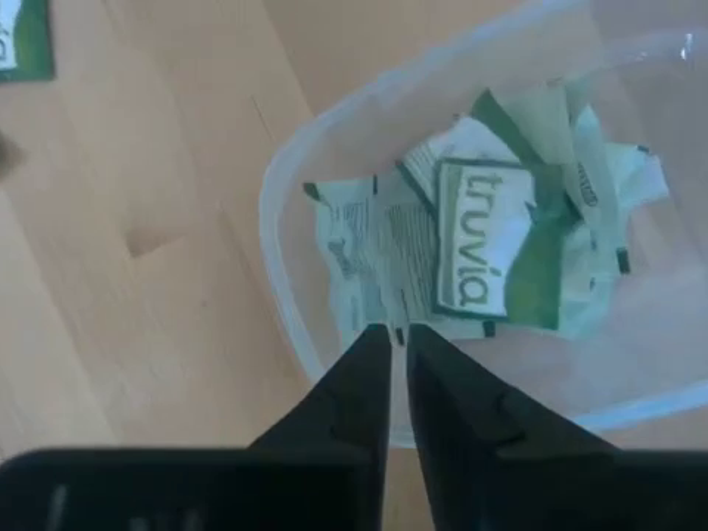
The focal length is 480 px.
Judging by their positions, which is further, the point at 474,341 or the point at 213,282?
the point at 213,282

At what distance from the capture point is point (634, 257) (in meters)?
0.151

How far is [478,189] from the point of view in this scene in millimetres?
138

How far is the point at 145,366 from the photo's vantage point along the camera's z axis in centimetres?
20.5

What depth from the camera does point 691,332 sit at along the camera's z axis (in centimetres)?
15.0

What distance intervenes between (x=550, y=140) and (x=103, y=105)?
17.1 centimetres

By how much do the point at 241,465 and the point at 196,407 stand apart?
18.2 centimetres

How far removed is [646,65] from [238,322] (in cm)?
16.5

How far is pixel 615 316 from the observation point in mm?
155

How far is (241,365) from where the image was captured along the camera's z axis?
192 mm

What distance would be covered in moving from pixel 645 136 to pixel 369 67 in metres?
0.091

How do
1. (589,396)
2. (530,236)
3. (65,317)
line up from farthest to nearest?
(65,317) → (589,396) → (530,236)

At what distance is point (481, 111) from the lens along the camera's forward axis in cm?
13.8

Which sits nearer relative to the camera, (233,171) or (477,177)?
(477,177)

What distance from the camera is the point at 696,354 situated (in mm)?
150

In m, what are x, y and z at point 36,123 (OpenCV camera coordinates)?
(-0.136, -0.061, 0.203)

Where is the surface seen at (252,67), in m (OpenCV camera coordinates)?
(-0.037, -0.073, 0.175)
